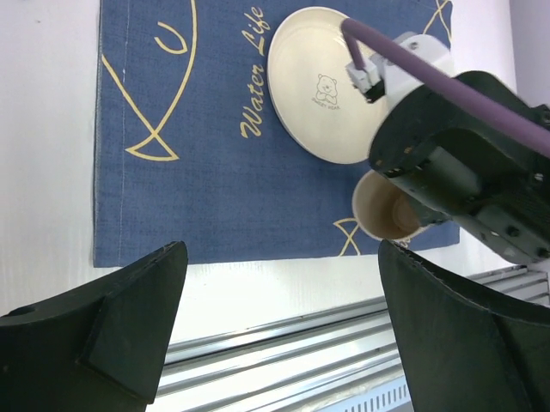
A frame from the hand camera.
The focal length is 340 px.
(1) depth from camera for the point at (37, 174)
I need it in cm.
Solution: 28.1 cm
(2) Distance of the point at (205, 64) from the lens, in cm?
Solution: 35.7 cm
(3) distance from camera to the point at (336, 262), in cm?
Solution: 43.1 cm
